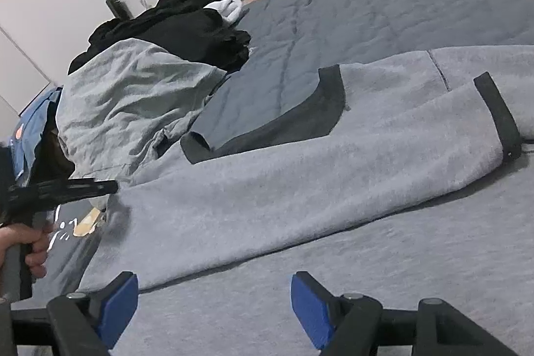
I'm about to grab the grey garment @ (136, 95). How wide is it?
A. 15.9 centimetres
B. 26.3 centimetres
B.
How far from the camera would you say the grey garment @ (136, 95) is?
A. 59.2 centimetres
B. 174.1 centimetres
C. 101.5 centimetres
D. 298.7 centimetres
A.
